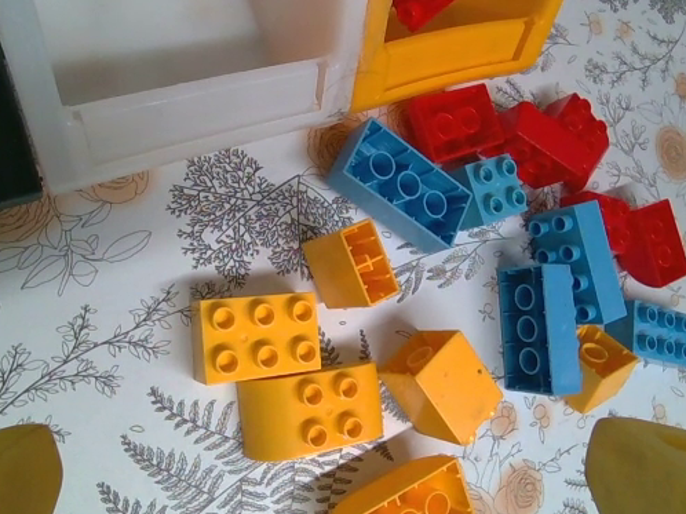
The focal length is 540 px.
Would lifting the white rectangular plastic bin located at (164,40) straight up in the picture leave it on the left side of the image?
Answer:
yes
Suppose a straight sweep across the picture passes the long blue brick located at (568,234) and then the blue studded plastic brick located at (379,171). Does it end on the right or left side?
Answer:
left
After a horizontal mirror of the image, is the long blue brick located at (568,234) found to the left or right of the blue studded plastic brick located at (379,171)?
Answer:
left
